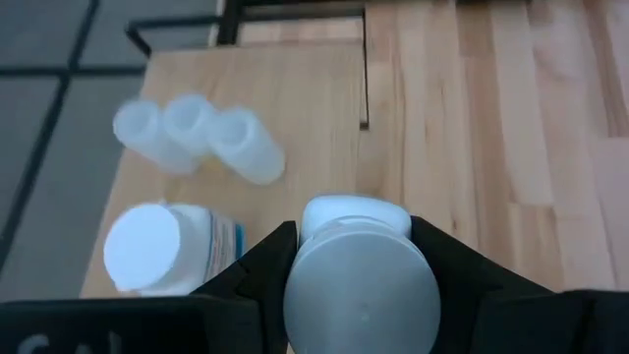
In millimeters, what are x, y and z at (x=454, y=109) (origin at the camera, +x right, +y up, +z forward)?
(168, 87, 389)

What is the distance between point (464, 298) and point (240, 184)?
197 millimetres

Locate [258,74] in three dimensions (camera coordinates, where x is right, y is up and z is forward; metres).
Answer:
(-0.050, 0.091, 0.271)

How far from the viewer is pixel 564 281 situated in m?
0.313

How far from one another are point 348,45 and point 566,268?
1.002 ft

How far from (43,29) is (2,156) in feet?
2.642

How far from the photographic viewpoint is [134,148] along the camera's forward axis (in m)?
0.203

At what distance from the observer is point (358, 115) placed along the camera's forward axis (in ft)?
0.799

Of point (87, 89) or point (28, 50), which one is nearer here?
point (87, 89)

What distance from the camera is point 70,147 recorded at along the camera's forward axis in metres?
1.508

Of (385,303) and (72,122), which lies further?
(72,122)

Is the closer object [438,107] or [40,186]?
[438,107]

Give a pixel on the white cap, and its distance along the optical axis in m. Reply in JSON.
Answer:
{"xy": [359, 294], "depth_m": 0.075}

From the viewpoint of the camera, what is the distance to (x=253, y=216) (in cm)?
23.1

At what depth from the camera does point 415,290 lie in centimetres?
7.5

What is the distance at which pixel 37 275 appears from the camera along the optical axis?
4.287 feet

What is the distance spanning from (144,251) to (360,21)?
427 millimetres

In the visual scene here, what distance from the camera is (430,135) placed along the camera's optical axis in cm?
38.3
